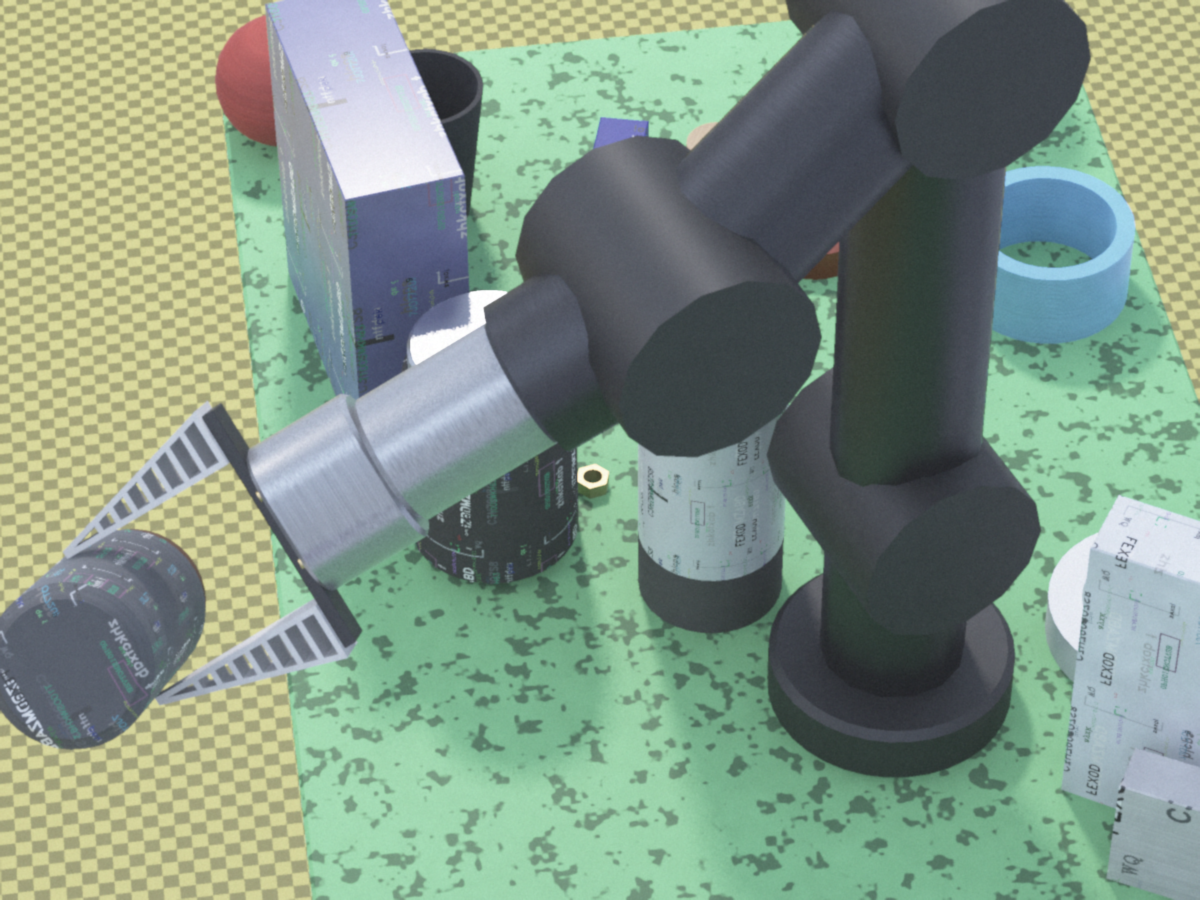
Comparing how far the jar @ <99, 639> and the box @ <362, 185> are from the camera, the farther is the box.
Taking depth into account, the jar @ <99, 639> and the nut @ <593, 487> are 0.51 metres apart.
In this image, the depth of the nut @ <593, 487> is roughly 2.06 metres.
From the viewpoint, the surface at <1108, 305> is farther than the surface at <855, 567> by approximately 0.32 metres.
